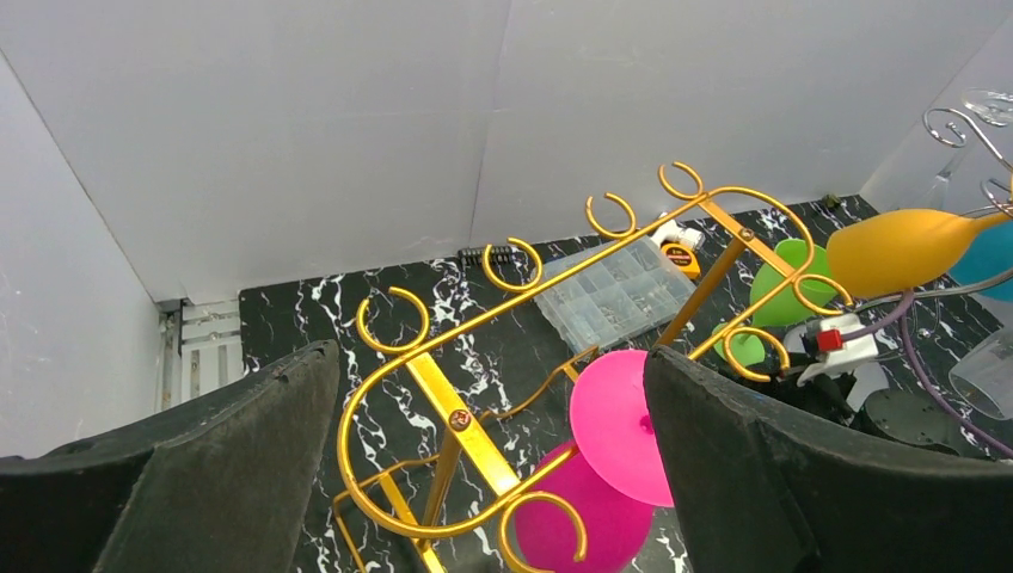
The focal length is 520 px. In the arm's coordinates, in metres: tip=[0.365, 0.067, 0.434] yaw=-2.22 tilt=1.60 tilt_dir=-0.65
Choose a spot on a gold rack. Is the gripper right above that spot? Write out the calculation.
Gold rack: at (466, 438)
Spot straight below the gripper: below the image
Gap right in the image ≈ 0.002 m
Gap up in the image ≈ 0.014 m
Image right, in the arm's axes = (cos(yaw), sin(yaw)) = (cos(-2.22), sin(-2.22)) = (-0.605, -0.797)
Image up, in the arm's axes = (-sin(yaw), cos(yaw)) = (0.797, -0.605)
Move = gap right × image right + gap up × image up = 0.002 × (-0.605, -0.797) + 0.014 × (0.797, -0.605) = (0.010, -0.010) m
Goal = tip + move = (0.365, 0.067) + (0.010, -0.010) = (0.375, 0.057) m
Distance to move = √(0.010² + (-0.010)²) = 0.014 m
Lined up (within 0.02 m)? 0.014 < 0.02, so yes
